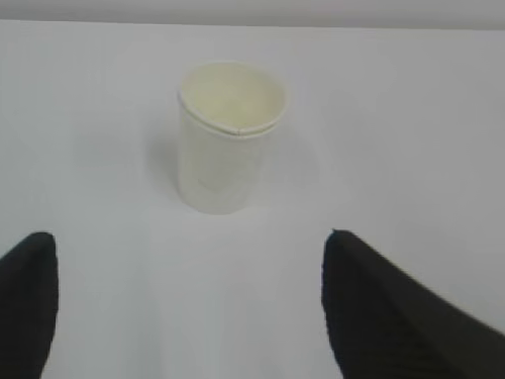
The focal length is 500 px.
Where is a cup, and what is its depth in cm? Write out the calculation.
Location: (232, 103)
Opposite edges: (231, 63), (231, 211)
Apparent size = 211 - 63 = 148 px
True size ≈ 10.1 cm
Depth = focal length × true size / apparent size = 500 × 10.1 / 148 = 34.1 cm
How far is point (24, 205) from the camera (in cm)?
33.2
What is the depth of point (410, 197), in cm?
37.6
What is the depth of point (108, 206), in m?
0.339
